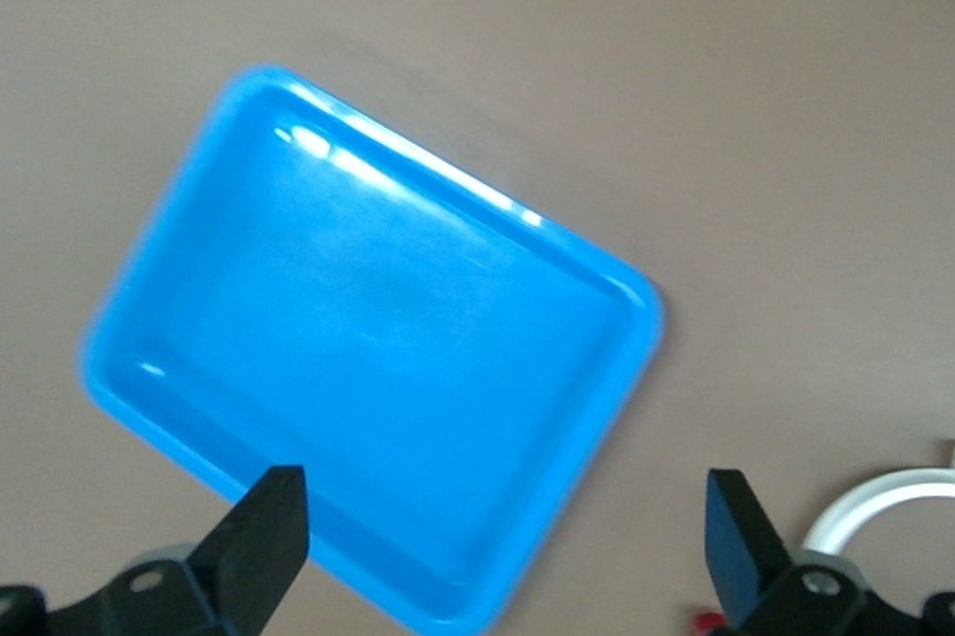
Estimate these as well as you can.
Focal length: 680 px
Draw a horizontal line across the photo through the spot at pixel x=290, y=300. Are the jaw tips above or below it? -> below
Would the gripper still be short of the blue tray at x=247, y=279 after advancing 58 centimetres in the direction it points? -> nope
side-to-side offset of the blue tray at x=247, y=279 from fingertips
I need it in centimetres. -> left by 20.2
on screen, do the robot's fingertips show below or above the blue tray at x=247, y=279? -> below
